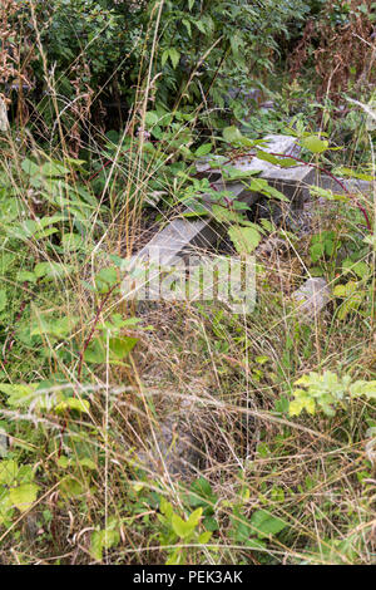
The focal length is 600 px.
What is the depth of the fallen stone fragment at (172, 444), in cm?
176.3
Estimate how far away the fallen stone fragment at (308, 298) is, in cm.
233.2
